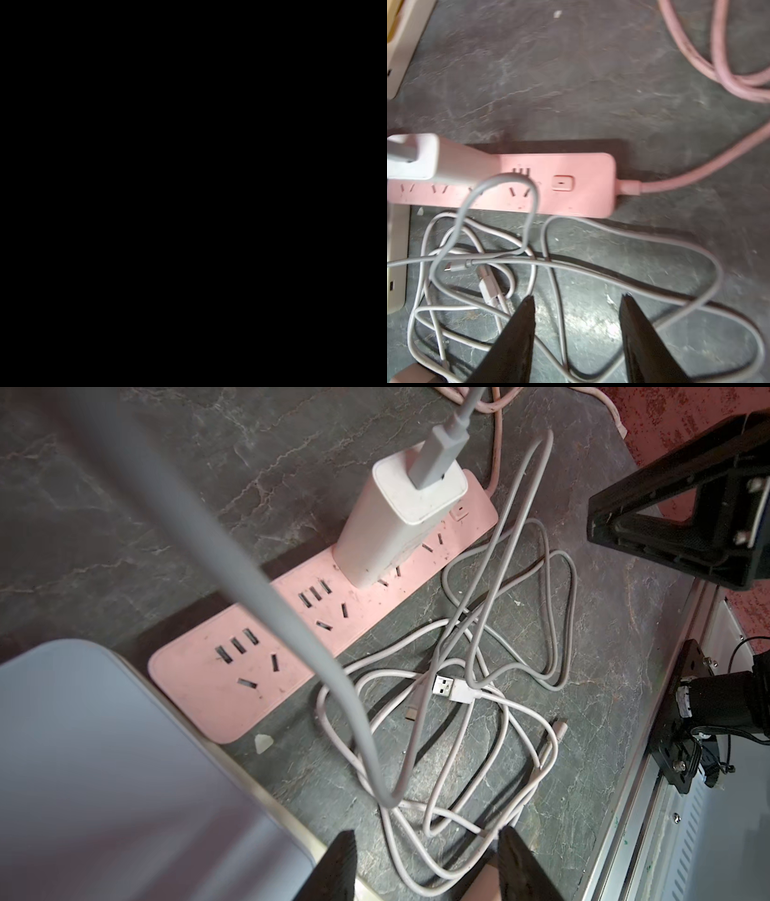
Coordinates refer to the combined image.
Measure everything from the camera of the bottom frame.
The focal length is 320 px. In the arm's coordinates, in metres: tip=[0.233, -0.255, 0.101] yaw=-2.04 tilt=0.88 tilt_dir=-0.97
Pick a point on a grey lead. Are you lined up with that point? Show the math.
Grey lead: at (438, 458)
Spot straight below the gripper: (343, 807)
Error right in the image ≈ -0.002 m
Error up in the image ≈ 0.122 m
Image right, in the arm's axes = (cos(yaw), sin(yaw)) = (cos(-2.04), sin(-2.04)) = (-0.452, -0.892)
Image up, in the arm's axes = (-sin(yaw), cos(yaw)) = (0.892, -0.452)
Move = error right · image right + error up · image up = -0.002 · (-0.452, -0.892) + 0.122 · (0.892, -0.452) = (0.110, -0.053) m
Target = tip + move = (0.233, -0.255) + (0.110, -0.053) = (0.343, -0.308) m
Distance to move = √(0.110² + (-0.053)²) = 0.122 m
Lined up (within 0.02 m)? 0.122 ≥ 0.02, so no
